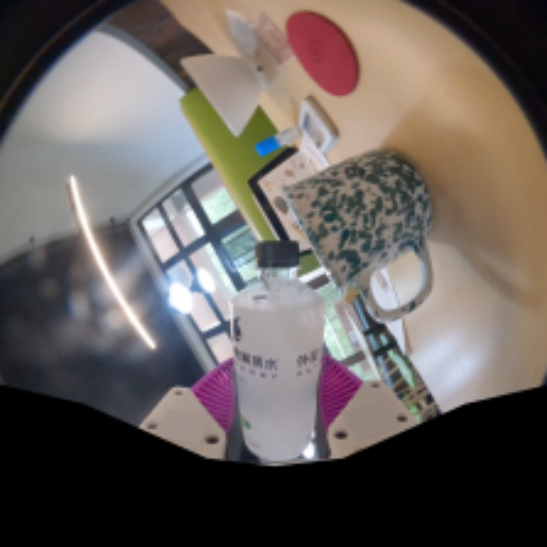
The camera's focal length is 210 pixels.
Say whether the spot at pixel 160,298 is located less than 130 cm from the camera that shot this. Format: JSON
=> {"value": false}
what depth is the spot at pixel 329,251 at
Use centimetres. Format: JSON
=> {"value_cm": 11.6}
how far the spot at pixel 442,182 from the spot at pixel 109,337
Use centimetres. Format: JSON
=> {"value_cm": 275.7}
